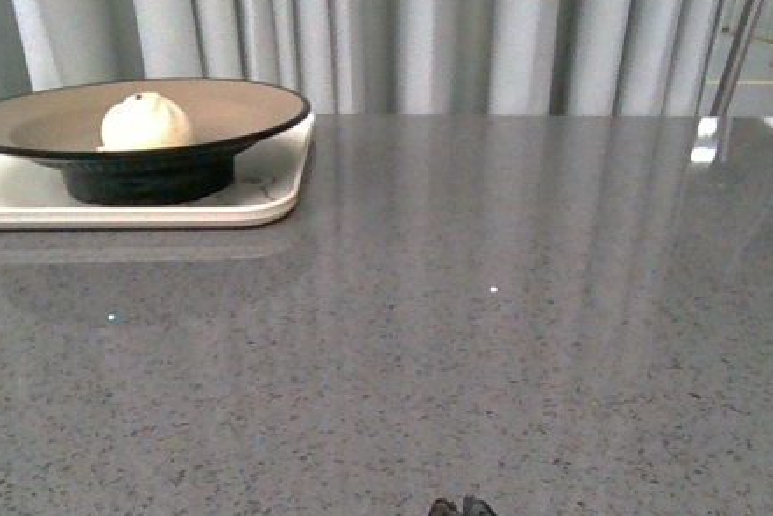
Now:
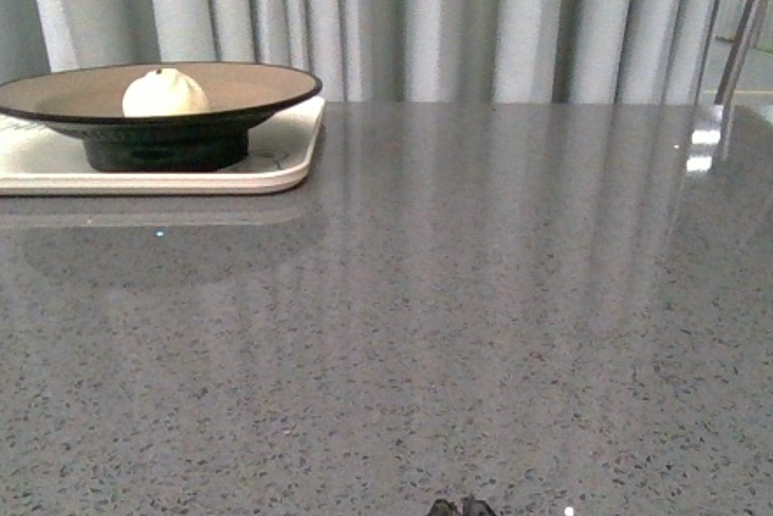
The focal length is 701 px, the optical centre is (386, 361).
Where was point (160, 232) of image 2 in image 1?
[144, 269]
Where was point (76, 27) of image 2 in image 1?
[56, 38]
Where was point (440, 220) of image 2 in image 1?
[436, 254]
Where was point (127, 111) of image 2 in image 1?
[105, 142]
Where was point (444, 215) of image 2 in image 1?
[440, 247]
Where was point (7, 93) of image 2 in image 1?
out of view
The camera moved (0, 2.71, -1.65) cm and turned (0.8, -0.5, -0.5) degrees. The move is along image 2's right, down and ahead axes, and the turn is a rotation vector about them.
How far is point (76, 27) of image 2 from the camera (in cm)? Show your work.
Same point in image 1: (56, 38)
Lens distortion: small
With the camera's turn undone = (56, 38) rotated by (-0.8, 0.5, 0.5) degrees = (68, 48)
Shift in y = 48 - 27 = 21 px
Pixels from centre = 48 - 361 = -313 px
Depth = (focal length * move down - pixels from centre * move ahead) / shift = (701 * 2.71 - (-313) * (-1.65)) / 21 = (1899.71 - 516.45) / 21 = 1383.26 / 21 = 65.9 cm
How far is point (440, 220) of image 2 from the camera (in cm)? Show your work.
Same point in image 1: (436, 254)
Lens distortion: small
With the camera's turn undone = (436, 254) rotated by (-0.8, 0.5, 0.5) degrees = (443, 264)
Shift in y = 264 - 220 = 44 px
Pixels from centre = 264 - 361 = -97 px
Depth = (focal length * move down - pixels from centre * move ahead) / shift = (701 * 2.71 - (-97) * (-1.65)) / 44 = (1899.71 - 160.05) / 44 = 1739.66 / 44 = 39.5 cm
